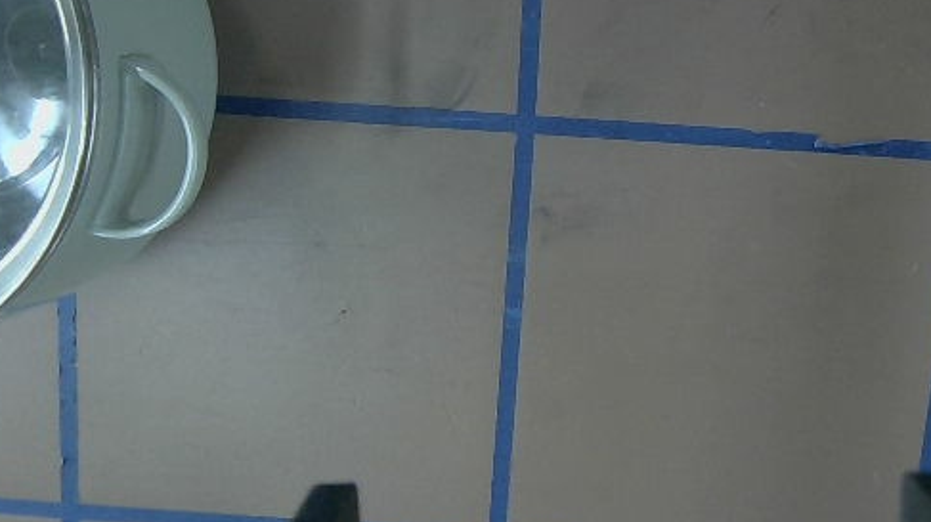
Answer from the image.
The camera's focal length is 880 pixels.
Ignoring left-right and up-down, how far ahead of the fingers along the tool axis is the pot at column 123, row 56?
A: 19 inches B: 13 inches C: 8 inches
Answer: C
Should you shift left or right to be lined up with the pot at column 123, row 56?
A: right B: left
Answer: B
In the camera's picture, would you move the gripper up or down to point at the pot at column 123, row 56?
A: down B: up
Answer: B
